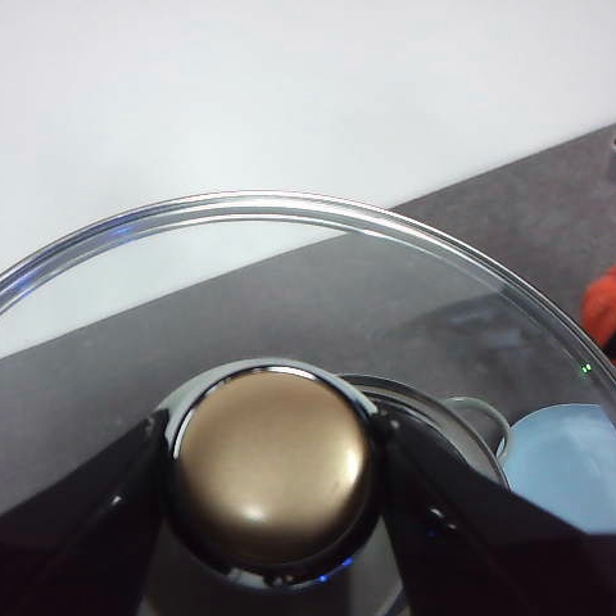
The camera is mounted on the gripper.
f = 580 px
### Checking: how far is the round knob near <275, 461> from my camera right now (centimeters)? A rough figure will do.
11cm

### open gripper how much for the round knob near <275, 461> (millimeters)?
37mm

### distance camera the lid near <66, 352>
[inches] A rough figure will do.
30in

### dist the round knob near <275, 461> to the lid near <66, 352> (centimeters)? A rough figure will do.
71cm

